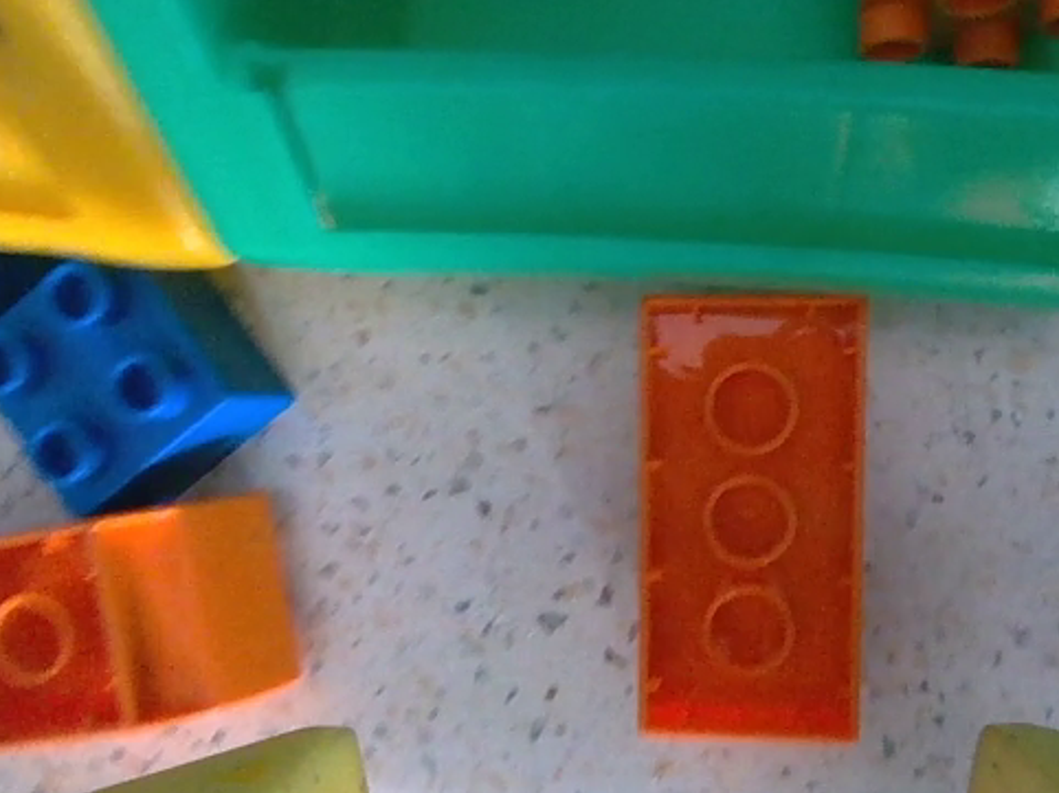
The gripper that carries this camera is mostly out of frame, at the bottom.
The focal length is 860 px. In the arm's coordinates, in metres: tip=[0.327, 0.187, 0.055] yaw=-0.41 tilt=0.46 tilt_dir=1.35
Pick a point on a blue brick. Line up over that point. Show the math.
Blue brick: at (124, 383)
Spot straight below the gripper: (687, 684)
Offset right in the image ≈ -0.079 m
Offset up in the image ≈ 0.044 m
Image right, in the arm's axes = (cos(yaw), sin(yaw)) = (cos(-0.41), sin(-0.41)) = (0.917, -0.399)
Image up, in the arm's axes = (-sin(yaw), cos(yaw)) = (0.399, 0.917)
Move = offset right * image right + offset up * image up = -0.079 * (0.917, -0.399) + 0.044 * (0.399, 0.917) = (-0.055, 0.072) m
New position = tip + move = (0.327, 0.187) + (-0.055, 0.072) = (0.272, 0.259) m
Length of the move = sqrt((-0.055)^2 + 0.072^2) = 0.091 m
Already lined up (within 0.02 m)? 0.091 >= 0.02, so no
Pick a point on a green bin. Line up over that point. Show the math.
Green bin: at (695, 159)
Spot straight below the gripper: (687, 684)
Offset right in the image ≈ 0.004 m
Offset up in the image ≈ 0.066 m
Image right, in the arm's axes = (cos(yaw), sin(yaw)) = (cos(-0.41), sin(-0.41)) = (0.917, -0.399)
Image up, in the arm's axes = (-sin(yaw), cos(yaw)) = (0.399, 0.917)
Move = offset right * image right + offset up * image up = 0.004 * (0.917, -0.399) + 0.066 * (0.399, 0.917) = (0.030, 0.059) m
New position = tip + move = (0.327, 0.187) + (0.030, 0.059) = (0.357, 0.246) m
Length of the move = sqrt(0.030^2 + 0.059^2) = 0.066 m
Already lined up (within 0.02 m)? 0.066 >= 0.02, so no
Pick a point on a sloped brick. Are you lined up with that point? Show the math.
Sloped brick: at (113, 620)
Spot straight below the gripper: (687, 684)
Offset right in the image ≈ -0.082 m
Offset up in the image ≈ 0.010 m
Image right, in the arm's axes = (cos(yaw), sin(yaw)) = (cos(-0.41), sin(-0.41)) = (0.917, -0.399)
Image up, in the arm's axes = (-sin(yaw), cos(yaw)) = (0.399, 0.917)
Move = offset right * image right + offset up * image up = -0.082 * (0.917, -0.399) + 0.010 * (0.399, 0.917) = (-0.071, 0.042) m
New position = tip + move = (0.327, 0.187) + (-0.071, 0.042) = (0.256, 0.229) m
Length of the move = sqrt((-0.071)^2 + 0.042^2) = 0.082 m
Lined up (within 0.02 m)? 0.082 >= 0.02, so no
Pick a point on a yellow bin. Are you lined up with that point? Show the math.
Yellow bin: at (36, 115)
Spot straight below the gripper: (687, 684)
Offset right in the image ≈ -0.070 m
Offset up in the image ≈ 0.073 m
Image right, in the arm's axes = (cos(yaw), sin(yaw)) = (cos(-0.41), sin(-0.41)) = (0.917, -0.399)
Image up, in the arm's axes = (-sin(yaw), cos(yaw)) = (0.399, 0.917)
Move = offset right * image right + offset up * image up = -0.070 * (0.917, -0.399) + 0.073 * (0.399, 0.917) = (-0.035, 0.095) m
New position = tip + move = (0.327, 0.187) + (-0.035, 0.095) = (0.292, 0.282) m
Length of the move = sqrt((-0.035)^2 + 0.095^2) = 0.101 m
Lined up (within 0.02 m)? 0.101 >= 0.02, so no
